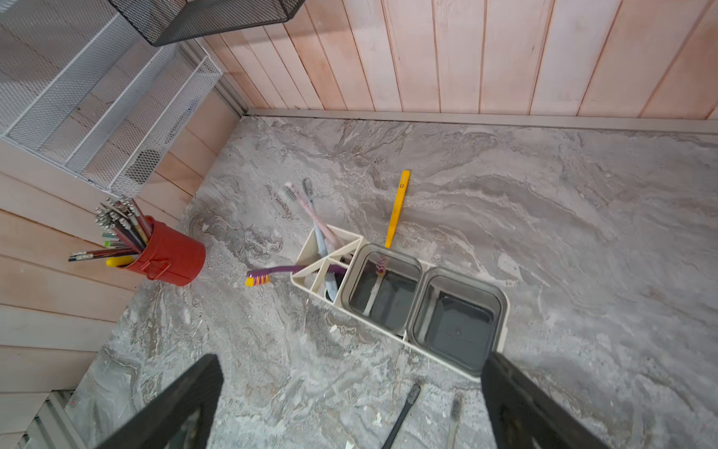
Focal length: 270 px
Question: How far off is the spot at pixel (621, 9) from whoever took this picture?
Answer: approximately 30.7 centimetres

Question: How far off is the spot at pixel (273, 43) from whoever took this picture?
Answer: approximately 56.3 centimetres

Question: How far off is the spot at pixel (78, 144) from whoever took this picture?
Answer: approximately 47.3 centimetres

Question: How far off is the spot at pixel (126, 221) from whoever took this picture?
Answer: approximately 42.0 centimetres

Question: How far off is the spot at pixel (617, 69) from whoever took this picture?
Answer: approximately 35.6 centimetres

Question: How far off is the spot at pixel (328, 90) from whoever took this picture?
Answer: approximately 60.9 centimetres

